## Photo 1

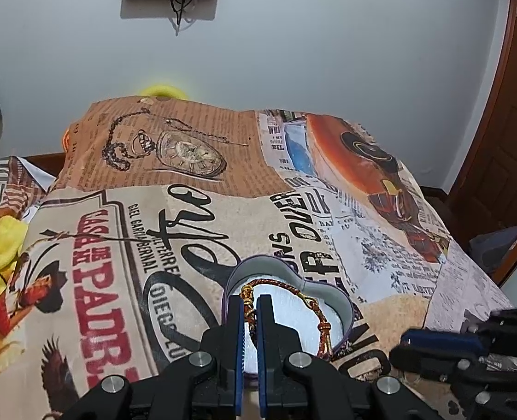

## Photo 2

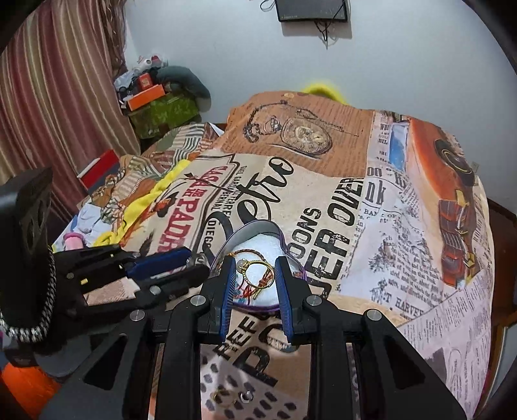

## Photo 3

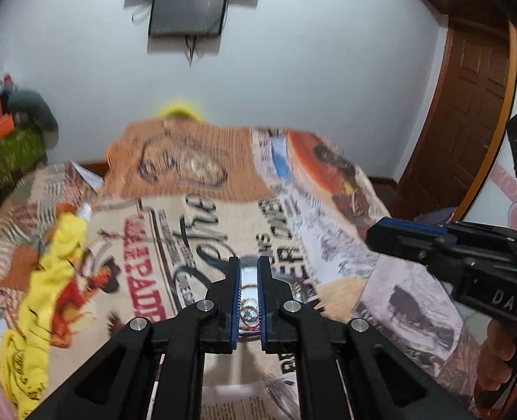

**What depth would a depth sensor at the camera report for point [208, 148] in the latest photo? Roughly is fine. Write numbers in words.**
sixty centimetres

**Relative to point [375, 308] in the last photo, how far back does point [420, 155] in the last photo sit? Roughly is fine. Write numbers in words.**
one hundred thirty-five centimetres

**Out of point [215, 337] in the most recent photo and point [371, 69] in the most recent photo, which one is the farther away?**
point [371, 69] in the most recent photo

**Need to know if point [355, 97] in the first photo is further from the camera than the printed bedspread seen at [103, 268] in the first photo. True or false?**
true

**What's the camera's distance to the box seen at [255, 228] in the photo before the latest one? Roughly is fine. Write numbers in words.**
twenty-three centimetres

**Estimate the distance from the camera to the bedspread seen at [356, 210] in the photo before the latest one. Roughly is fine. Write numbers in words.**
twenty-five centimetres

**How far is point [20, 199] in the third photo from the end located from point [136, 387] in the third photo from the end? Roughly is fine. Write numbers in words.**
eighty centimetres

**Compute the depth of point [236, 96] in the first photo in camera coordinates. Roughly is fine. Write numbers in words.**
one hundred twenty-seven centimetres

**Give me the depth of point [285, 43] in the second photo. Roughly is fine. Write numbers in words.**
eighty-seven centimetres

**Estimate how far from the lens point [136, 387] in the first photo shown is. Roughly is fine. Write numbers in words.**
seven centimetres

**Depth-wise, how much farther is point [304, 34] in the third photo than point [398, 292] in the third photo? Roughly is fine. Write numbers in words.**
sixty-nine centimetres

